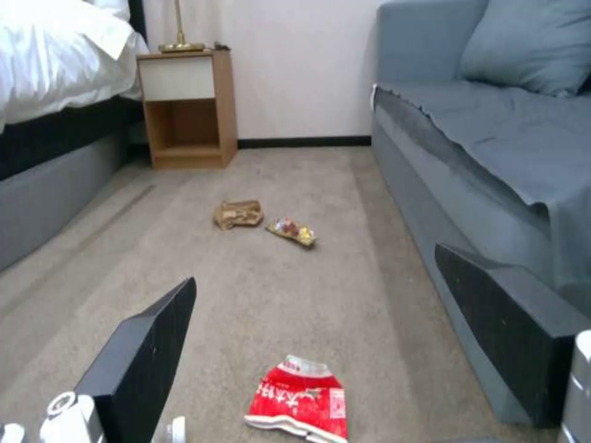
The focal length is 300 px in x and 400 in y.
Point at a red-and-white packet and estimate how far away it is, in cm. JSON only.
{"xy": [298, 398], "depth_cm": 50.9}
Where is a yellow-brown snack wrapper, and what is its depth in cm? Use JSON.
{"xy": [292, 230], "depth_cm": 98.2}
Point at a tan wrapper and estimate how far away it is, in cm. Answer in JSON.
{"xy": [238, 213], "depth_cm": 104.8}
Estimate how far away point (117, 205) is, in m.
1.24
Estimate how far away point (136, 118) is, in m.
1.58
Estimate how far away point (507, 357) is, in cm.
8.9
